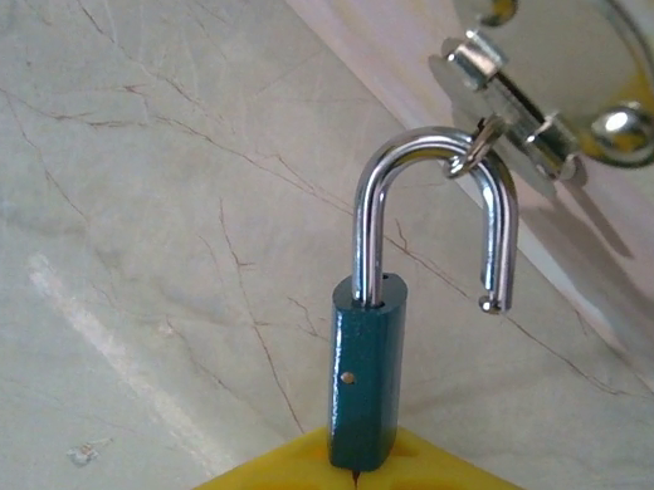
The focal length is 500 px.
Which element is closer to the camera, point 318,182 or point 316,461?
point 316,461

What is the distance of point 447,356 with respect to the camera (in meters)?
0.115

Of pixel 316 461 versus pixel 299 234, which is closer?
pixel 316 461

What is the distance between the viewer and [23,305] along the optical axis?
123mm

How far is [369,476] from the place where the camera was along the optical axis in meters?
0.070

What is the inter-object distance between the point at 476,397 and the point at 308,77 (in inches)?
3.37

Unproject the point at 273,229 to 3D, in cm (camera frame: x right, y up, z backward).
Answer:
(-1.3, 0.4, -11.9)

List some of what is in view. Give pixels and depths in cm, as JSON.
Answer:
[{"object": "small teal-and-silver metal padlock", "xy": [365, 381], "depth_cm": 6.6}]

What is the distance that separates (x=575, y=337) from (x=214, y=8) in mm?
116

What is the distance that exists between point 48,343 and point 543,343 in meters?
0.120

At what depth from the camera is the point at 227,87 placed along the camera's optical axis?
0.120 m

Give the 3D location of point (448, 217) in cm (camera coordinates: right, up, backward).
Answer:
(2.9, 0.6, -11.6)

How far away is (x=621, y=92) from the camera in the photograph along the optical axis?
3.8 cm

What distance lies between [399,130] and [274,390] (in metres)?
0.069

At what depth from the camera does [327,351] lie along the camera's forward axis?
0.384 ft

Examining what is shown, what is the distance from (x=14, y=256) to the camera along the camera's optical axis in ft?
0.404

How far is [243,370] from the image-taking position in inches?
4.66
